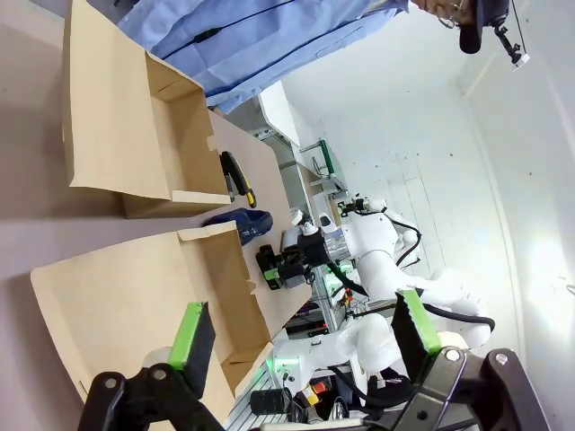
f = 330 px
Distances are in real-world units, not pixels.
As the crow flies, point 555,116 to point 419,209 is 1.7 m.
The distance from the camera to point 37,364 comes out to 0.2 m.
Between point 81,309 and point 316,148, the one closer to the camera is point 81,309.
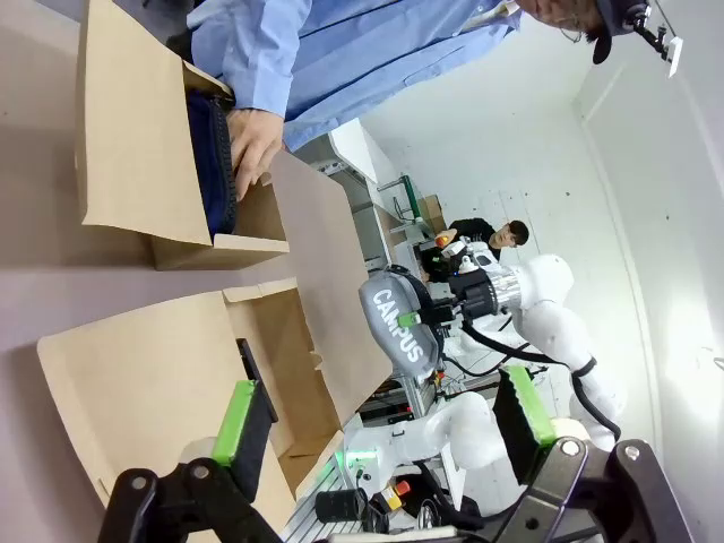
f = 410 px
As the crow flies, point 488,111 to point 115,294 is 3.4 m.
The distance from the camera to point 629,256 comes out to 3.0 m.
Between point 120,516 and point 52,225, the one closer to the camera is point 120,516.
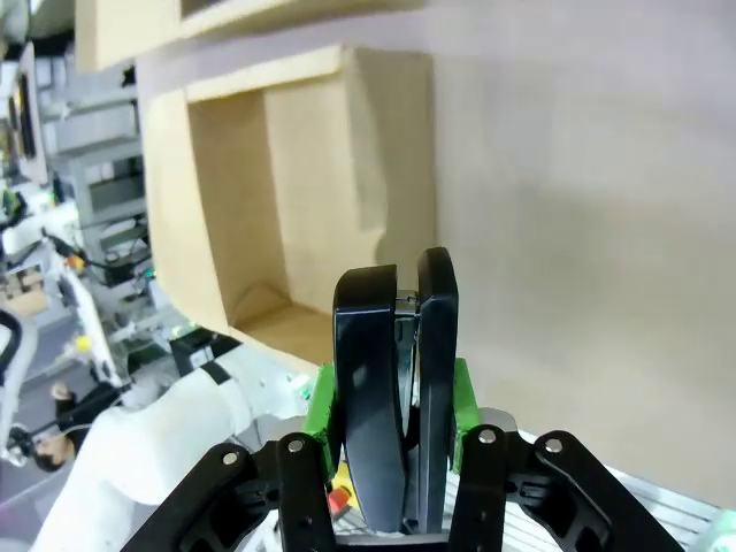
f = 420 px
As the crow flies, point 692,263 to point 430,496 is 0.2 m.
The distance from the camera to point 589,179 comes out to 0.2 m.
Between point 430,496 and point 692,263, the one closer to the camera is point 430,496.
